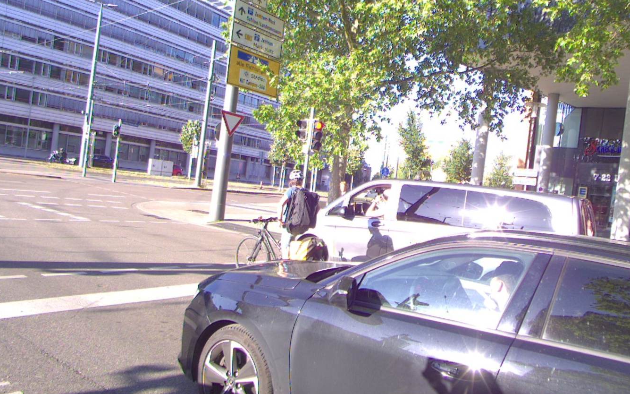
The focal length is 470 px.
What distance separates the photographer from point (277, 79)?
1602cm

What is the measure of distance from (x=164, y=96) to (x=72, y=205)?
55.8 meters

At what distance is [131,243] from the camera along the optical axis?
9.78 meters

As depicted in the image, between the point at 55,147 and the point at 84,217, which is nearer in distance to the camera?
the point at 84,217

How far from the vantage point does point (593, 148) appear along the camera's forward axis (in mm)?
33171

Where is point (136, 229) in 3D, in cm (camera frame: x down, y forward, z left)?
(74, 1170, 419)

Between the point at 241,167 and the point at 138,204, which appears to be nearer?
the point at 138,204

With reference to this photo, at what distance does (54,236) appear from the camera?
9336 mm

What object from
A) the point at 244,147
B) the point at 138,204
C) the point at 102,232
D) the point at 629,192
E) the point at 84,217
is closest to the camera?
the point at 102,232

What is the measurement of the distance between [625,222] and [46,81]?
5934 cm

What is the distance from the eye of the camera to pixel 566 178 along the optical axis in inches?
1433

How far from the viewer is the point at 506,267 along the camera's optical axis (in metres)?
2.34

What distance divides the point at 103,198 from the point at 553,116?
30.0 m

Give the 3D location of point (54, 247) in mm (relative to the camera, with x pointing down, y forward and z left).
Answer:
(808, 8270, 4258)

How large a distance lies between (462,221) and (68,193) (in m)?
17.3

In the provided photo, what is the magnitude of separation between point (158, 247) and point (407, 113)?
102ft

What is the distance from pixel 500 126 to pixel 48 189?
18.5 m

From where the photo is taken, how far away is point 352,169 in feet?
164

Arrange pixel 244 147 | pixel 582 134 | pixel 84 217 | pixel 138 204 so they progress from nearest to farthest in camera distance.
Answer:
pixel 84 217 < pixel 138 204 < pixel 582 134 < pixel 244 147

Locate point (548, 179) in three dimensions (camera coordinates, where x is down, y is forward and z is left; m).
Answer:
(-1.29, 33.20, -17.56)

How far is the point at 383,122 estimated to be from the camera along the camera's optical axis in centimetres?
1596

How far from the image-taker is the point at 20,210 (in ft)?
41.5

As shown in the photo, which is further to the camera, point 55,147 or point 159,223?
point 55,147
